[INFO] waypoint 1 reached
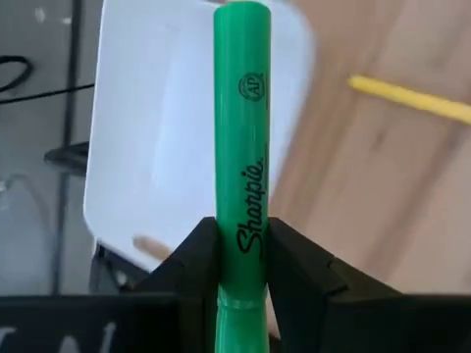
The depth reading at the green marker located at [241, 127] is 8.7 cm.
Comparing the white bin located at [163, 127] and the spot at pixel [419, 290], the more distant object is the white bin located at [163, 127].
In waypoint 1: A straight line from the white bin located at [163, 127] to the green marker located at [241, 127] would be 21.0 cm long.
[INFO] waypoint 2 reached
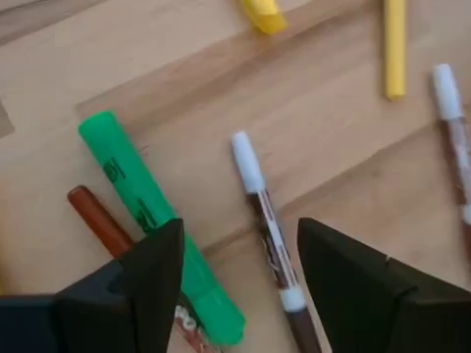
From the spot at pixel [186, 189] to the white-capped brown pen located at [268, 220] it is 4.3 cm.
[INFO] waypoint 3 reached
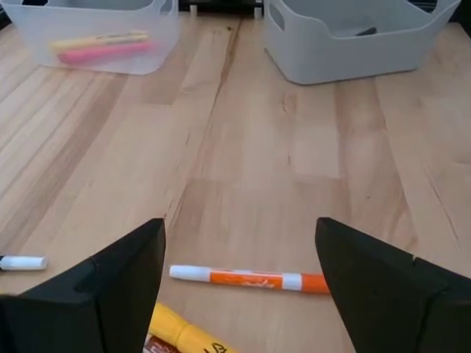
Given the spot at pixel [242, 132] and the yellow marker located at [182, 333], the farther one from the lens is the spot at pixel [242, 132].
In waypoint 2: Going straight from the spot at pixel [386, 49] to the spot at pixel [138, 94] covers 13.9 cm.
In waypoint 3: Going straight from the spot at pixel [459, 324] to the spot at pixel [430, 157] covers 29.3 cm.
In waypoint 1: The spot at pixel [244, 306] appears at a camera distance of 9.0 cm.
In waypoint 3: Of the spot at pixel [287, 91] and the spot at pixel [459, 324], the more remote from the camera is the spot at pixel [287, 91].
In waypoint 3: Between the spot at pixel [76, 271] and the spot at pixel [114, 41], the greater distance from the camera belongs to the spot at pixel [114, 41].
